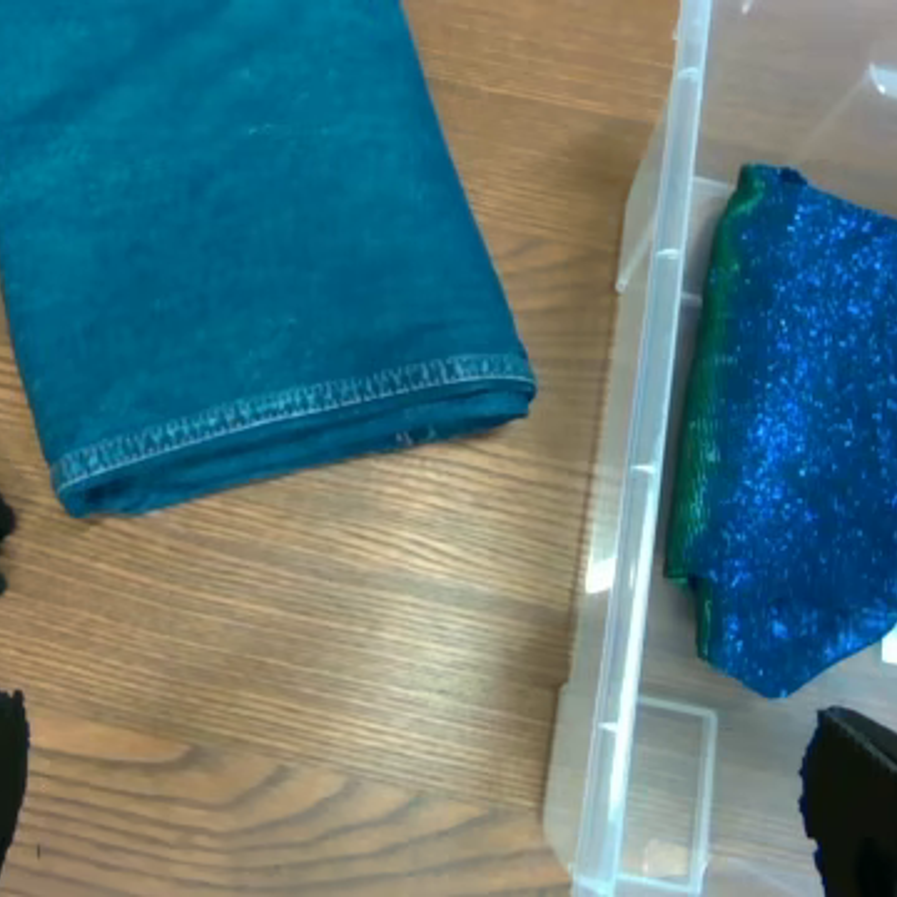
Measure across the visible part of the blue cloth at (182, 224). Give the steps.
Actual span: about 21.1 cm
Edge pixels: (1, 268), (449, 160)
Apparent span = sqrt((449 - 1)^2 + (268 - 160)^2) = 461 px
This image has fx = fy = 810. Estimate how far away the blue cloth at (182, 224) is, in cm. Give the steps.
Depth = focal length * actual span / apparent span = 810 * 21.1 / 461 = 37.1 cm
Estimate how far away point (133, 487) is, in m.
0.347
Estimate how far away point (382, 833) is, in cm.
34.4
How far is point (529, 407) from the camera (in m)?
0.405
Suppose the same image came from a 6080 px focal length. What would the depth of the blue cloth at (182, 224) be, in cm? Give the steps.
Depth = focal length * actual span / apparent span = 6080 * 21.1 / 461 = 278.3 cm
